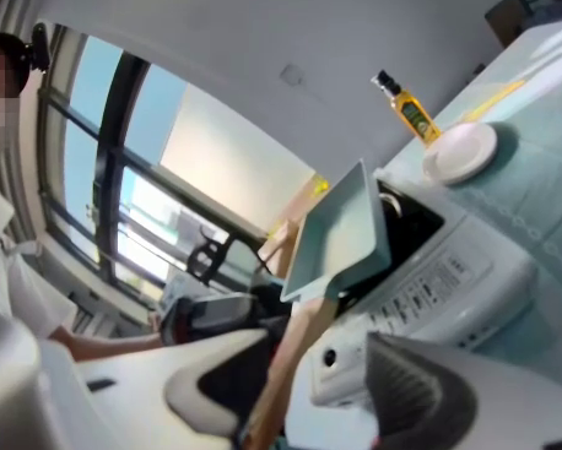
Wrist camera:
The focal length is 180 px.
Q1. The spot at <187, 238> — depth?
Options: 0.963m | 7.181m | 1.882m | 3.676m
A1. 1.882m

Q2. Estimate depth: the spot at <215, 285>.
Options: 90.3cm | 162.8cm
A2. 90.3cm

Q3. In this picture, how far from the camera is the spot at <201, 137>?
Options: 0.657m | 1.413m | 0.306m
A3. 1.413m

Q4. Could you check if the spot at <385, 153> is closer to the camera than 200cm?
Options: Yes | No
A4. Yes

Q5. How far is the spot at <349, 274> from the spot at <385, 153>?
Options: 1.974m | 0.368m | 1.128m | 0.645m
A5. 1.128m

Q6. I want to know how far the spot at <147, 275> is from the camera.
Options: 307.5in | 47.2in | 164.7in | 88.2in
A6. 88.2in

